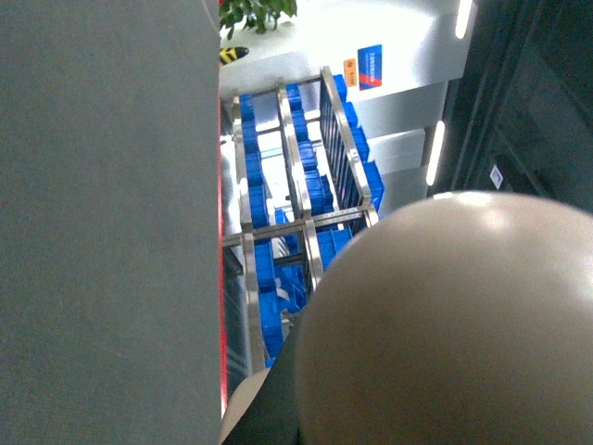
distance from camera to the point at <56, 90> (cm)? No need to be exact.
34 centimetres
how much deeper in the frame is the point at <174, 248> than the point at <24, 161>
Use cm. No need to be exact.
25 centimetres
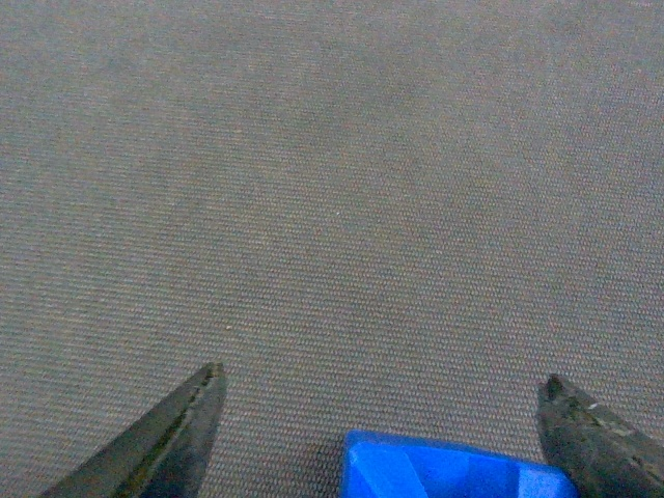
distance from camera to the point at <15, 381> (cm)? No need to be exact.
14 centimetres
